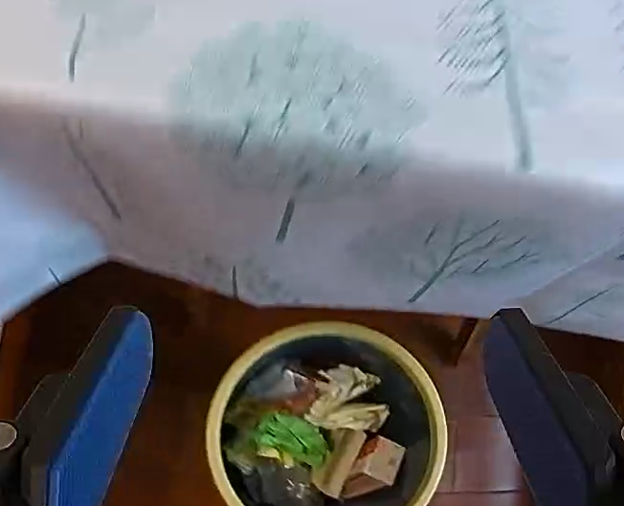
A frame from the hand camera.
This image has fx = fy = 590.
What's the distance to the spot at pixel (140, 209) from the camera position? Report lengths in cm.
The spot at pixel (140, 209) has a depth from the camera of 25.4 cm.
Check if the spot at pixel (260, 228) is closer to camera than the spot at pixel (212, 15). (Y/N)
N
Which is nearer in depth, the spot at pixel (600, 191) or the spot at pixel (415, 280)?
Weighing the spot at pixel (600, 191) against the spot at pixel (415, 280) for camera distance, the nearer is the spot at pixel (600, 191).
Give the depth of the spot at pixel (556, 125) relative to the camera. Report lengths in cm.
Relative to the camera, the spot at pixel (556, 125) sits at a depth of 22.8 cm.
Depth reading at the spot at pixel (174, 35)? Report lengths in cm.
Along the camera's viewing axis, the spot at pixel (174, 35) is 21.3 cm out.
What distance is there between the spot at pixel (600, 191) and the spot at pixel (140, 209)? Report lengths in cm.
The 3D distance between the spot at pixel (600, 191) and the spot at pixel (140, 209) comes to 19.7 cm.
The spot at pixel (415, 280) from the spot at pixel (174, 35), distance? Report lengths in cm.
The vector from the spot at pixel (415, 280) to the spot at pixel (174, 35) has a length of 17.0 cm.
